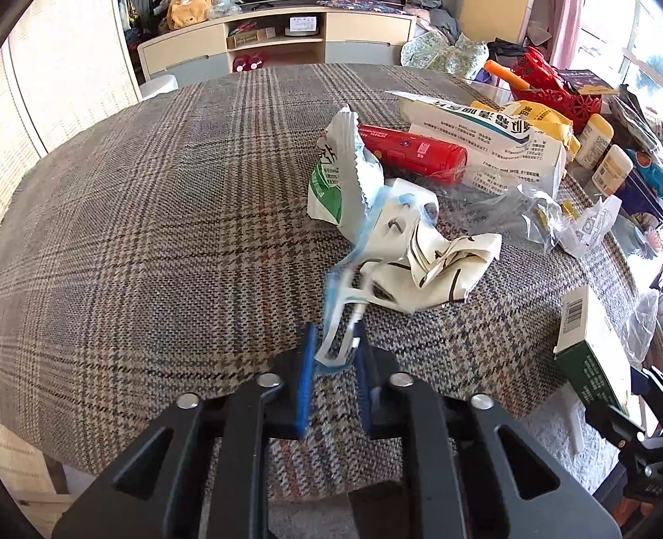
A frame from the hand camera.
**Question:** Has the red tube at 413,151 got more than 80 mm of space between it and the camera? (yes/no)
**Answer:** yes

**Question:** Say whether point 408,195 sits closer to the lens than the plaid table at 162,226 does. (yes/no)
**Answer:** yes

**Question:** How far away does the long white carton at 486,136 sit from the point where this was shot?
**Answer:** around 153 mm

**Question:** Distance of point 333,201 from the lens?
**Answer:** around 140 mm

